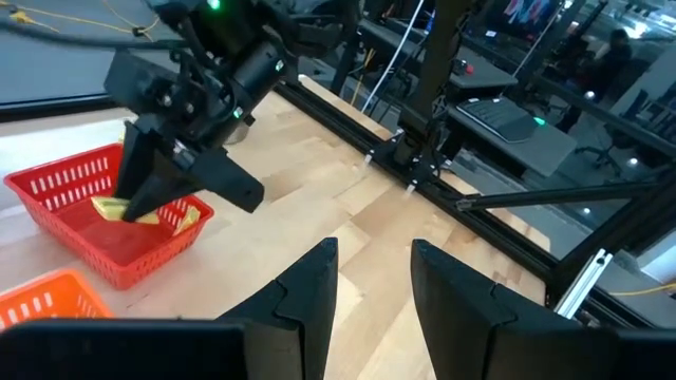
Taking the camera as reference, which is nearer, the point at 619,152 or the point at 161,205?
the point at 161,205

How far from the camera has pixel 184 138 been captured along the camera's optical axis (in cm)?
27.8

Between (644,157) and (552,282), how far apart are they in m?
3.480

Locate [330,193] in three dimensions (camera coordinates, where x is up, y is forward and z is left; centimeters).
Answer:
(0.0, 58.3, 1.9)

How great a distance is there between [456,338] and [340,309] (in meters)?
0.359

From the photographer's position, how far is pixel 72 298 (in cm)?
27.2

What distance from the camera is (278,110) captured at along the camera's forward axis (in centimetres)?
74.3

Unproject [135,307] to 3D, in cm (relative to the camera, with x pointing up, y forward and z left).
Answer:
(-10.9, 32.4, 19.7)

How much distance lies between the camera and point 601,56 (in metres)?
3.042

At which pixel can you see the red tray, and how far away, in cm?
(79, 179), 37.5 cm

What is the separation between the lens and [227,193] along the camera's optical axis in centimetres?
26.7

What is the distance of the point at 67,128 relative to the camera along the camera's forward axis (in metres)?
0.463

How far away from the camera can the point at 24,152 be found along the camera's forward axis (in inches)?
16.06

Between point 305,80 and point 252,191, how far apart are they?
0.704 meters

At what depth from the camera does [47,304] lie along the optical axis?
0.867ft

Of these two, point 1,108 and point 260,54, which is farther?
point 1,108

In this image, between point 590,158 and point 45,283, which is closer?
point 45,283

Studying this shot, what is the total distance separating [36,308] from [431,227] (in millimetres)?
542
